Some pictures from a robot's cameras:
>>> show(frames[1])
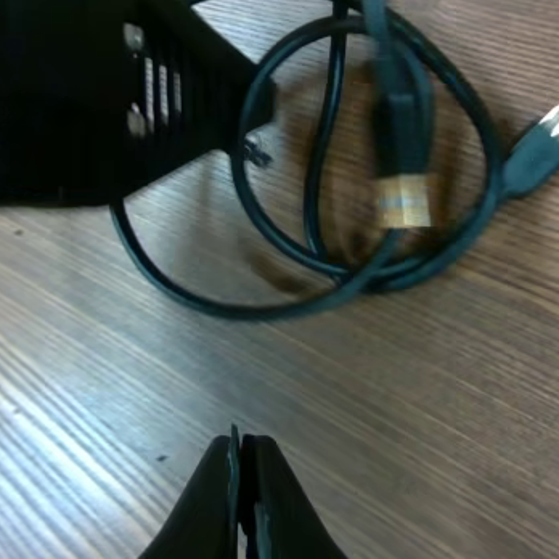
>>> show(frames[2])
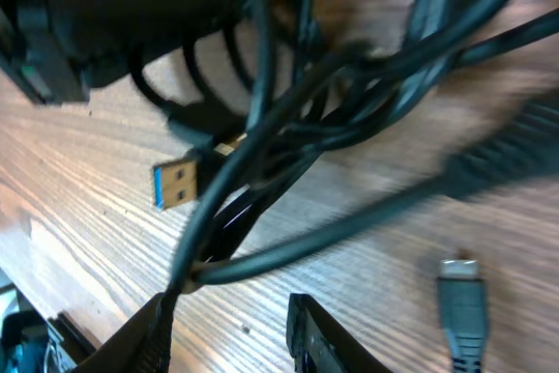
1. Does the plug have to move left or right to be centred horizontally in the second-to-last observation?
left
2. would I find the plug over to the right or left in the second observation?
right
